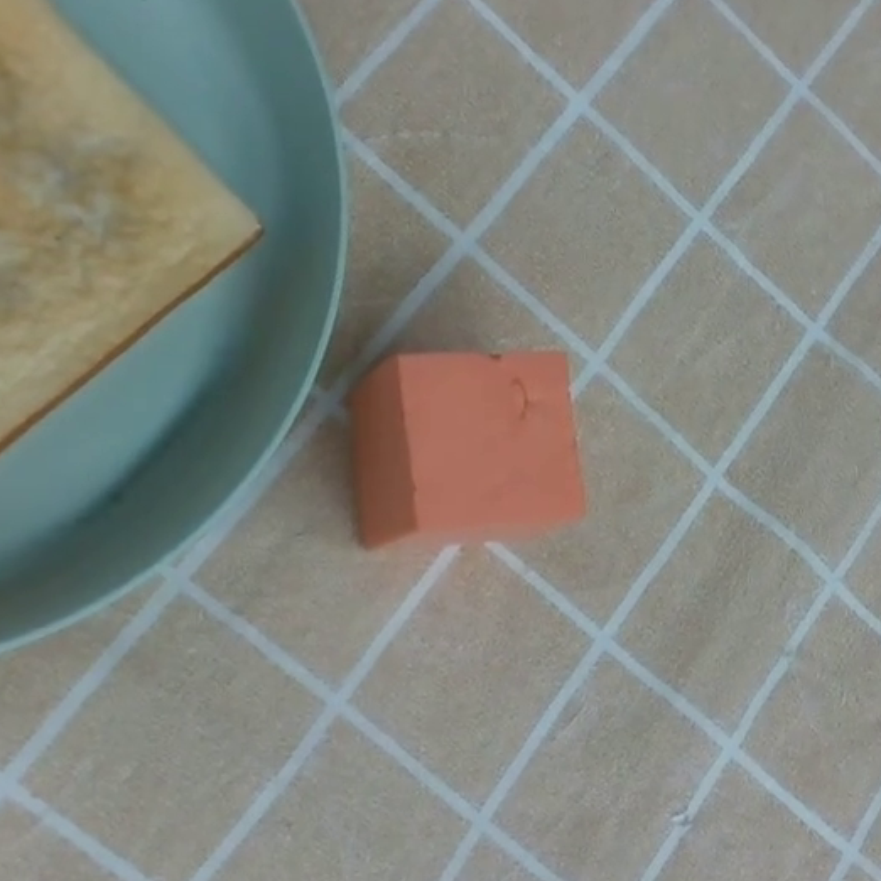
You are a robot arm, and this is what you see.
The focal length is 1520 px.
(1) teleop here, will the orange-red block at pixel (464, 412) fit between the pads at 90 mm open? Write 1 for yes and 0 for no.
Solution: 1
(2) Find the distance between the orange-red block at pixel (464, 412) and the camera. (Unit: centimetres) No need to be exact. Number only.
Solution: 29
